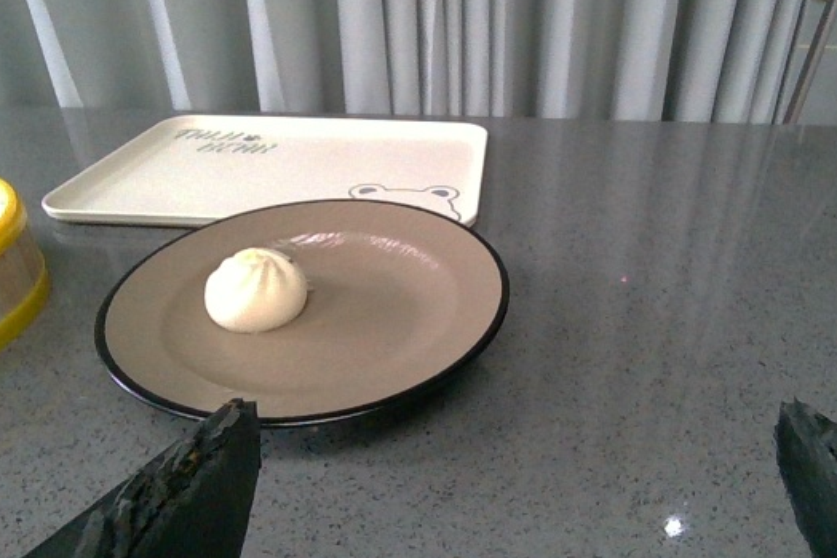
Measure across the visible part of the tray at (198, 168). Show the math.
True span ≈ 37.5 cm
Edge pixels: (85, 171), (481, 171)
Span in the image = 481 − 85 = 396 px
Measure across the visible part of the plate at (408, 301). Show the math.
True span ≈ 21.6 cm
Edge pixels: (99, 351), (507, 275)
Span in the image = √((507 − 99)² + (351 − 275)²) = 415 px
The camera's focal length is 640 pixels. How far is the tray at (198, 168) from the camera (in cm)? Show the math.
Distance = focal length × true span / span in the image = 640 × 37.5 / 396 = 60.6 cm
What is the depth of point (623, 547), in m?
0.266
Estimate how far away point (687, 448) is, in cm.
31.5
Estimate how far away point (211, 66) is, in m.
0.793
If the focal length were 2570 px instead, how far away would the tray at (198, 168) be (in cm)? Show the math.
Distance = focal length × true span / span in the image = 2570 × 37.5 / 396 = 243.4 cm
